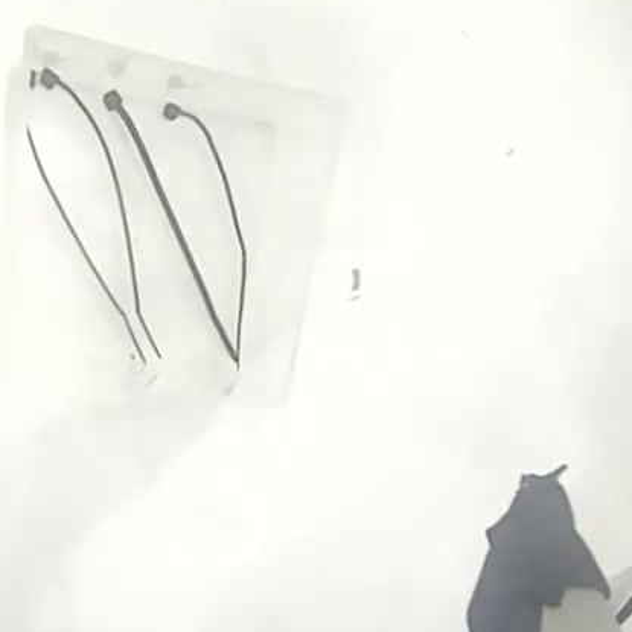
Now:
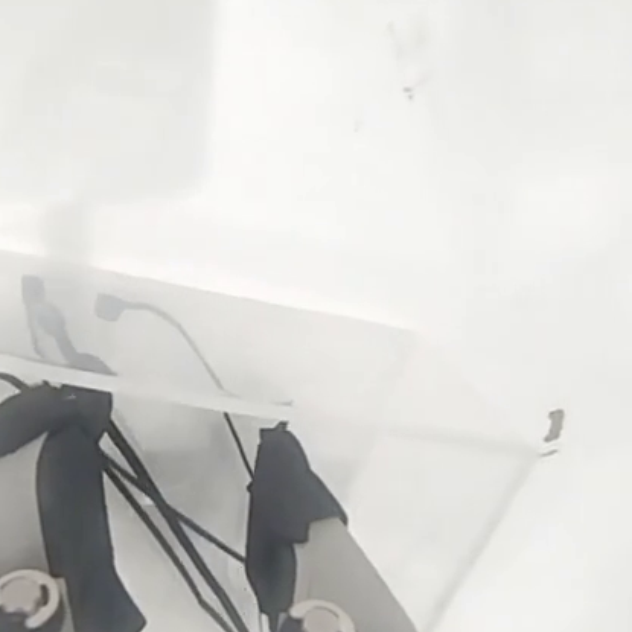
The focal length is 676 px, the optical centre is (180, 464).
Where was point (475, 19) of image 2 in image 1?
[289, 51]
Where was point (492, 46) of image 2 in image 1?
[297, 64]
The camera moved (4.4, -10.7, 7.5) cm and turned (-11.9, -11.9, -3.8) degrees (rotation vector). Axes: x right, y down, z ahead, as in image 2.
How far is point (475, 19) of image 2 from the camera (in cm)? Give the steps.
Same point in image 1: (289, 51)
Lens distortion: small
With the camera's turn undone = (289, 51) rotated by (11.9, 11.9, 3.8) degrees = (516, -199)
Parallax in y = -199 - 19 = -218 px
Pixels from centre = -199 - 464 = -663 px
Depth = (focal length · move down - pixels from centre · move ahead) / parallax = (676 · (-10.7) - (-663) · 7.5) / (-218) = (-7233.2 - (-4972.5)) / (-218) = -2260.7 / (-218) = 10.4 cm
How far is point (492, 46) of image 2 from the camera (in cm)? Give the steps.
Same point in image 1: (297, 64)
Lens distortion: small
With the camera's turn undone = (297, 64) rotated by (11.9, 11.9, 3.8) degrees = (524, -180)
Parallax in y = -180 - 46 = -226 px
Pixels from centre = -180 - 464 = -644 px
Depth = (focal length · move down - pixels from centre · move ahead) / parallax = (676 · (-10.7) - (-644) · 7.5) / (-226) = (-7233.2 - (-4830)) / (-226) = -2403.2 / (-226) = 10.6 cm
